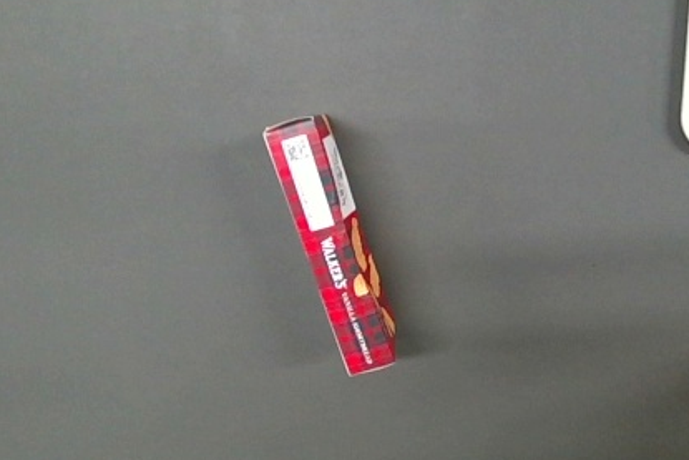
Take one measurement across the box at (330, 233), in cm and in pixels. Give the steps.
Physical span: about 22.0 cm
Edges: (293, 120), (376, 369)
Apparent span = sqrt((376 - 293)^2 + (369 - 120)^2) = 262 px
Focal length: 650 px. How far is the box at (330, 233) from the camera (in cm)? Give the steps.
Distance = focal length * physical span / apparent span = 650 * 22.0 / 262 = 54.6 cm
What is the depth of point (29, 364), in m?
0.659
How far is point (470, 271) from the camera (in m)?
0.628
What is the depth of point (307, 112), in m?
0.583
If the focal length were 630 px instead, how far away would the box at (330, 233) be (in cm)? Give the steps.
Distance = focal length * physical span / apparent span = 630 * 22.0 / 262 = 52.9 cm
